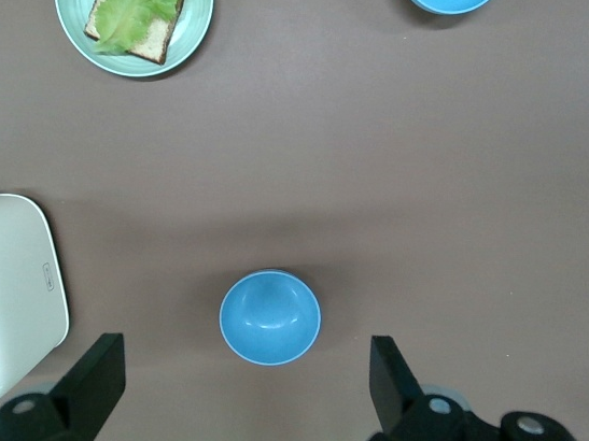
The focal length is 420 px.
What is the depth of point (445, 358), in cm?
61.8
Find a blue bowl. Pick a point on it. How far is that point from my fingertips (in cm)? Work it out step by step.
Where the fingertips would meet: at (249, 345), depth ~ 16.4 cm
Blue bowl: at (270, 309), depth ~ 59.5 cm
Ahead = object depth - fingertip depth = 59.5 - 16.4 = 43.1 cm
Right of the fingertips ~ 0.3 cm
Down from the fingertips ~ 11.2 cm
Distance = sqrt(ahead**2 + right**2 + down**2) = sqrt(43.1**2 + 0.3**2 + 11.2**2) = 44.5 cm
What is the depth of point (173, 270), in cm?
59.9
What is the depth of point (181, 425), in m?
0.636
